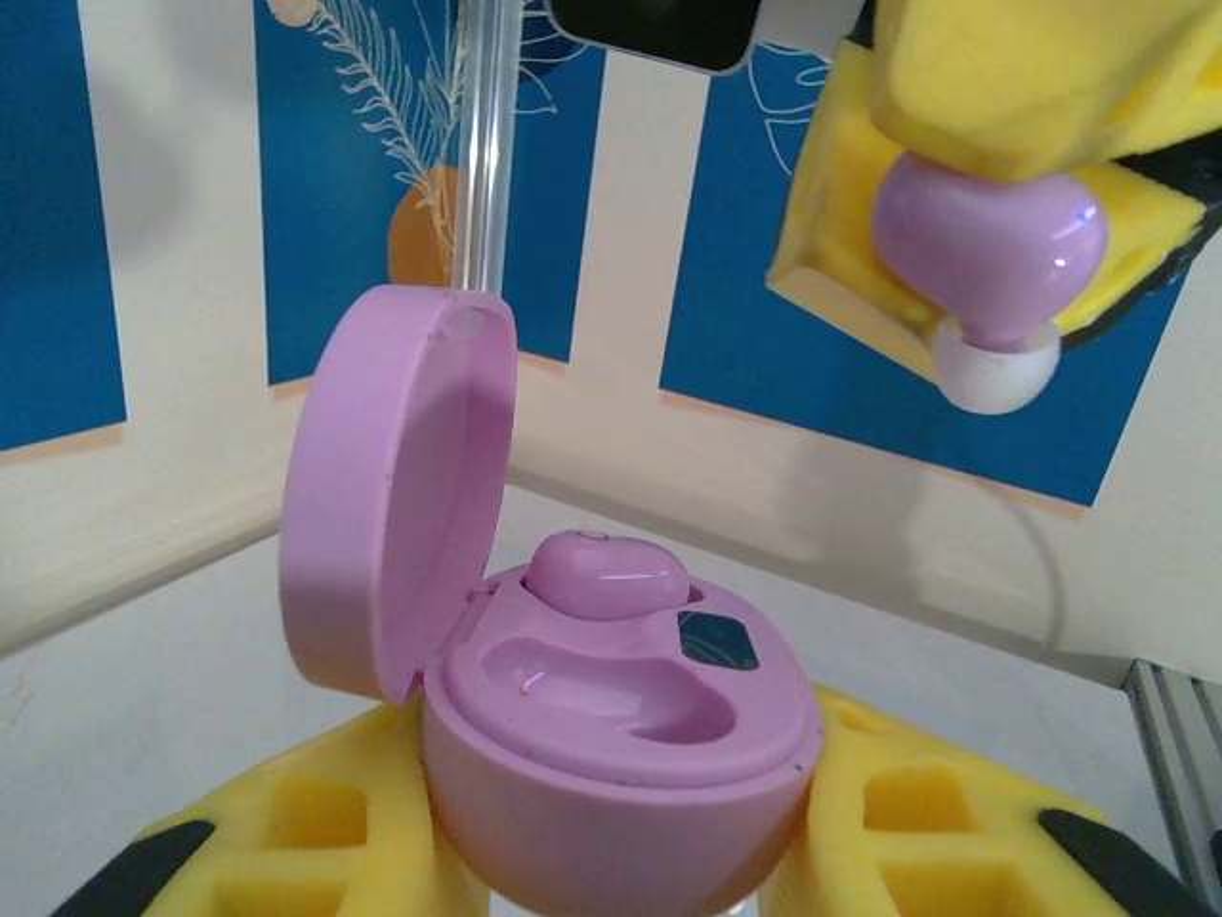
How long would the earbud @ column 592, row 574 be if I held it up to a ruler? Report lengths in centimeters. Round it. 2 cm.
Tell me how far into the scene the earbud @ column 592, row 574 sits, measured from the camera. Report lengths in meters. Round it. 0.09 m.
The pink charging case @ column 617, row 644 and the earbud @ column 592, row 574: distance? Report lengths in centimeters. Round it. 1 cm.
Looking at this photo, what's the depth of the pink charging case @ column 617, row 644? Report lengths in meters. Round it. 0.08 m.
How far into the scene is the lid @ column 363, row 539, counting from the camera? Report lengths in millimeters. 61 mm.
